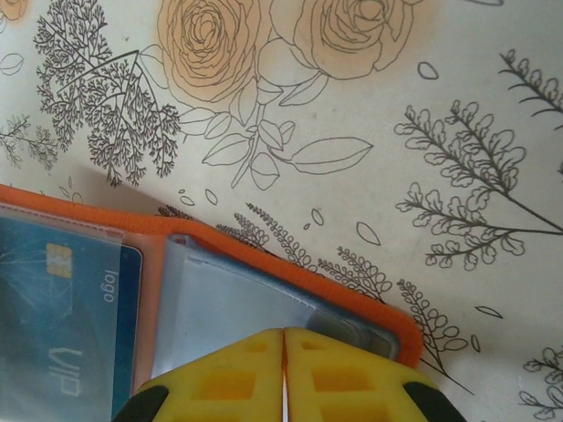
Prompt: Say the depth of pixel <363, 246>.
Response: 8.5 centimetres

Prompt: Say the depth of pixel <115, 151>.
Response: 12.5 centimetres

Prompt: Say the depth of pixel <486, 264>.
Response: 7.2 centimetres

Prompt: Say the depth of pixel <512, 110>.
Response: 6.5 centimetres

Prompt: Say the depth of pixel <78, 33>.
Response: 12.4 centimetres

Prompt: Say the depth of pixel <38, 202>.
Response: 11.1 centimetres

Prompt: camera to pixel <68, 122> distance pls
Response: 13.7 centimetres

